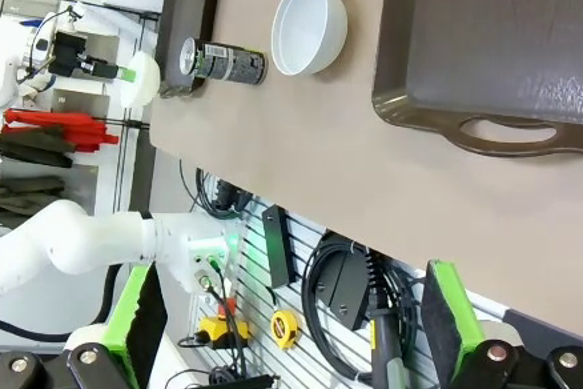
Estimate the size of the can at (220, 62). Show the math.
Actual size ≈ 12.2 cm
Edges: (180, 55), (265, 70)
Apparent size = √((265 − 180)² + (70 − 55)²) = 86 px
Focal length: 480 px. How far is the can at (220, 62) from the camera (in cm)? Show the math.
Depth = focal length × actual size ÷ apparent size = 480 × 12.2 ÷ 86 = 68.1 cm
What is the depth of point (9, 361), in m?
0.09
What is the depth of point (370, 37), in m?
0.49
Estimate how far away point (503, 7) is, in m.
0.35
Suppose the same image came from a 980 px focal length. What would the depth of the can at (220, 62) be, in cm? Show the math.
Depth = focal length × actual size ÷ apparent size = 980 × 12.2 ÷ 86 = 139.0 cm
